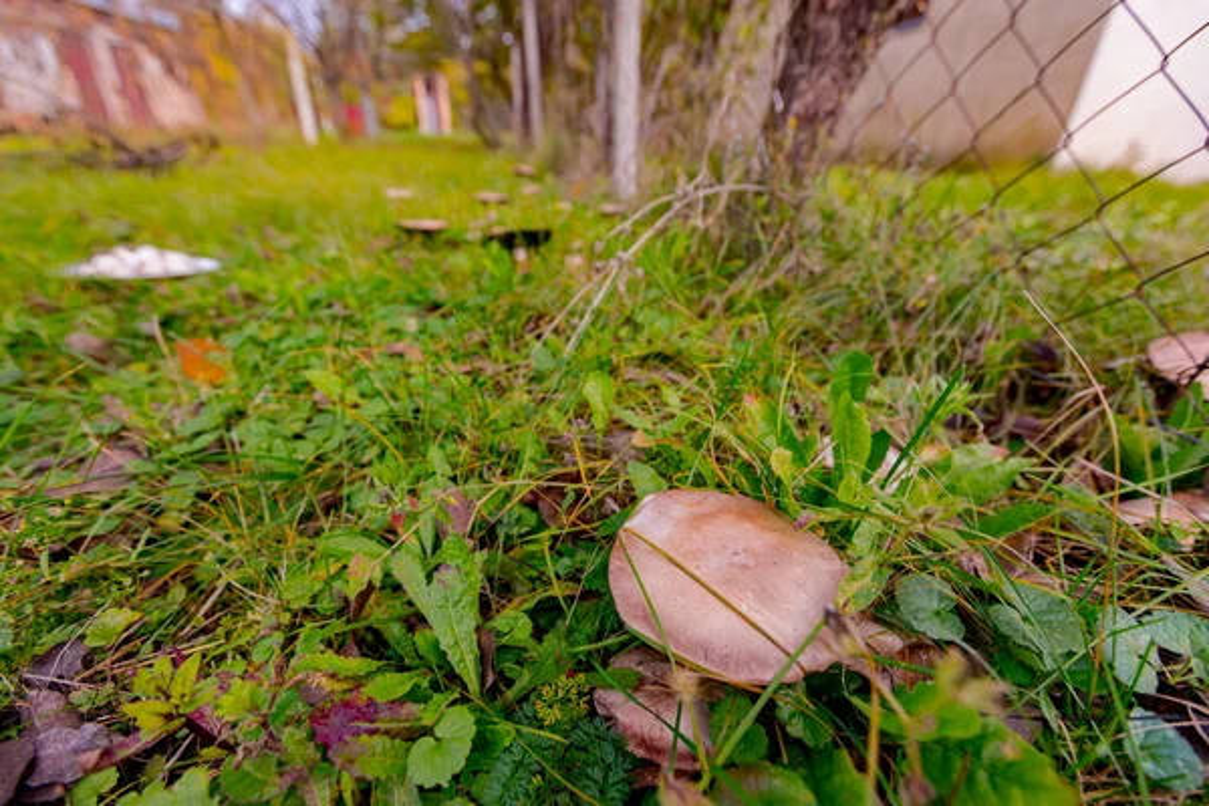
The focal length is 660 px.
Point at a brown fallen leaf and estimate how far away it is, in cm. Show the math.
Position in the image: (101, 472)
Edge pixels: (49, 496), (138, 454)
Apparent size = √((138 − 49)² + (496 − 454)²) = 98 px
Physical size ≈ 6.8 cm
Distance = focal length × physical size / apparent size = 660 × 6.8 / 98 = 45.8 cm
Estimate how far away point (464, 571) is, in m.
0.341
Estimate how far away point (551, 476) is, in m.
0.409
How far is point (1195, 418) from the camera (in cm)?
43.4
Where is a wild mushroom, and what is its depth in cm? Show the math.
Position in the image: (736, 589)
Edge pixels: (617, 539), (895, 653)
Apparent size = √((895 − 617)² + (653 − 539)²) = 300 px
Physical size ≈ 12.9 cm
Distance = focal length × physical size / apparent size = 660 × 12.9 / 300 = 28.4 cm
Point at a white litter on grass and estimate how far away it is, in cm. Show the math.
Position in the image: (142, 264)
Edge pixels: (63, 273), (220, 262)
Apparent size = √((220 − 63)² + (273 − 262)²) = 157 px
Physical size ≈ 18.7 cm
Distance = focal length × physical size / apparent size = 660 × 18.7 / 157 = 78.6 cm
